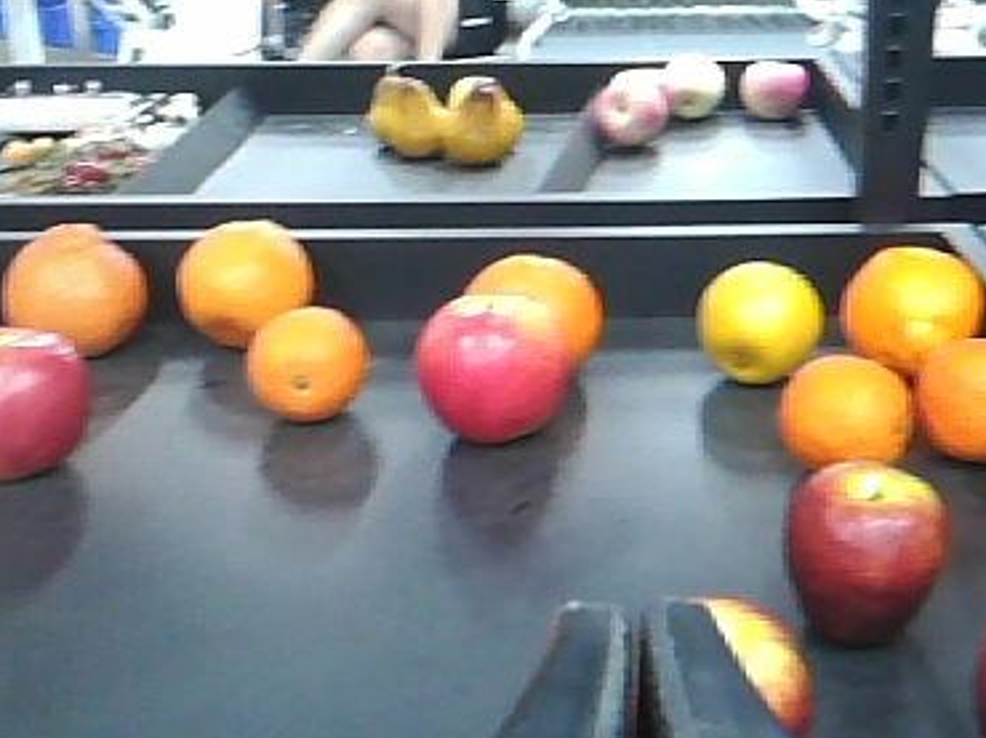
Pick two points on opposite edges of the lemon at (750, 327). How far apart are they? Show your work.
Actual size ≈ 8.3 cm
Opposite edges: (716, 362), (803, 275)
Size in pixels = √((803 - 716)² + (362 - 275)²) = 123 px
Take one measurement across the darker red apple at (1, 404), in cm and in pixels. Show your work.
Actual size ≈ 9.0 cm
Opposite edges: (1, 329), (1, 480)
Size in pixels = 480 - 329 = 151 px
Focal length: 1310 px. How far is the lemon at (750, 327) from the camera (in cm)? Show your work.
Distance from the camera = focal length × actual size / size in pixels = 1310 × 8.3 / 123 = 88.4 cm
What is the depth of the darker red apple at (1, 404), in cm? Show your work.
Distance from the camera = focal length × actual size / size in pixels = 1310 × 9.0 / 151 = 78.1 cm
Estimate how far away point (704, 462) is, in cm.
76.8
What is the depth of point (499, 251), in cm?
94.2
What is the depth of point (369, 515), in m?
0.702
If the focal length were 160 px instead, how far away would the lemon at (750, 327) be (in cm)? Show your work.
Distance from the camera = focal length × actual size / size in pixels = 160 × 8.3 / 123 = 10.8 cm
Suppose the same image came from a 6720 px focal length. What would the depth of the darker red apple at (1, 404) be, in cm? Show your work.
Distance from the camera = focal length × actual size / size in pixels = 6720 × 9.0 / 151 = 400.5 cm
